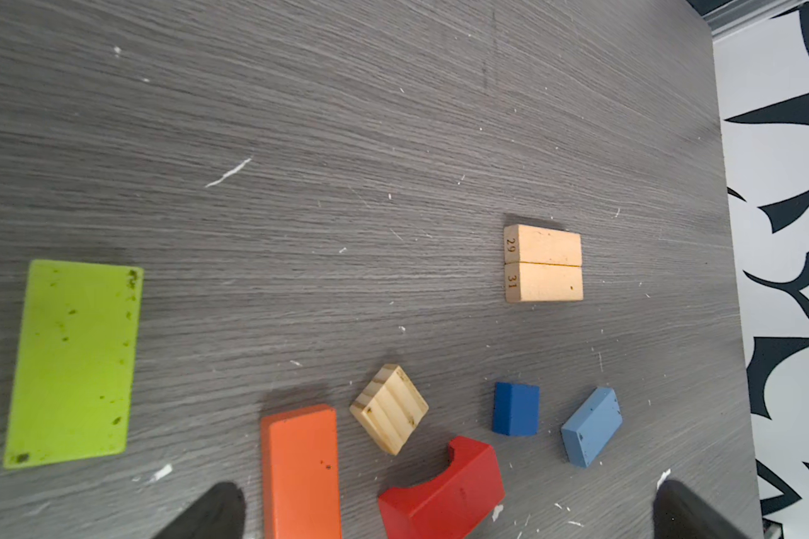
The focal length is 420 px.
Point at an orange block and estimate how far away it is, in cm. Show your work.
Pixel: (304, 533)
Edge pixels: (263, 494), (338, 490)
Span in the image = √((338 − 263)² + (494 − 490)²) = 75 px
Physical span ≈ 3.1 cm
Depth = focal length × physical span / span in the image = 420 × 3.1 / 75 = 17.4 cm
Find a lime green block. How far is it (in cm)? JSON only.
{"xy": [68, 420], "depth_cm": 13.6}
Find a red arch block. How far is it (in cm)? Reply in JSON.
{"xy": [434, 512], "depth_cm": 20.6}
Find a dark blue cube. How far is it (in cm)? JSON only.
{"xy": [518, 400], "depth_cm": 27.1}
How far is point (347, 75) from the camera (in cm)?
23.1
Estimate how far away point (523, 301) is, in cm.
28.7
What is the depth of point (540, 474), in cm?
30.1
